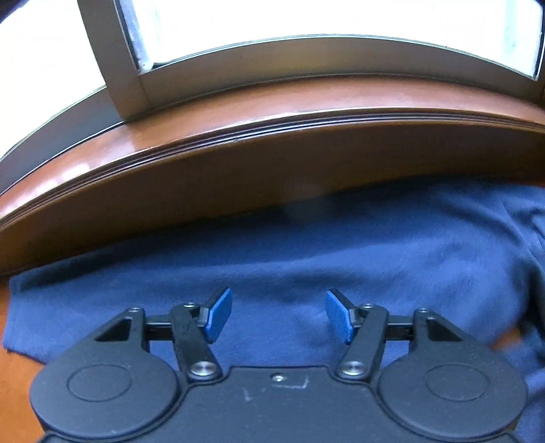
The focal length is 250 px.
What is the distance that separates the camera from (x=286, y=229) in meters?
0.194

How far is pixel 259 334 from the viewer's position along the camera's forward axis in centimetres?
15.3

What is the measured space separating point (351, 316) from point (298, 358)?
0.209 ft

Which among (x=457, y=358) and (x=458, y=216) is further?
(x=458, y=216)

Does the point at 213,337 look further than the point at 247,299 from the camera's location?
No

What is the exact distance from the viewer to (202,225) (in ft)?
0.670

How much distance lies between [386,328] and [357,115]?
138mm

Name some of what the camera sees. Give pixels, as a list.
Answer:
- wooden bench (19, 381)

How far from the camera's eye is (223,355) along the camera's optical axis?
144mm

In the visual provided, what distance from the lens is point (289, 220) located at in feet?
0.654

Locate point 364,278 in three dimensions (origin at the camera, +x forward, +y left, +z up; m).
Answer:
(0.161, -0.057, -0.030)

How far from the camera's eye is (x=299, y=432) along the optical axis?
0.039 m

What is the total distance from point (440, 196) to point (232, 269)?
0.608ft

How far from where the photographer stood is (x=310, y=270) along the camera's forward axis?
0.551 ft

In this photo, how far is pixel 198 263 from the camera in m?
0.182

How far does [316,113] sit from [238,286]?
0.418ft

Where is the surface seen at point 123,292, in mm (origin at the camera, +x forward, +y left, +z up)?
(173, 125, -47)

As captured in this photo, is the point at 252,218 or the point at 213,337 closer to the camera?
the point at 213,337
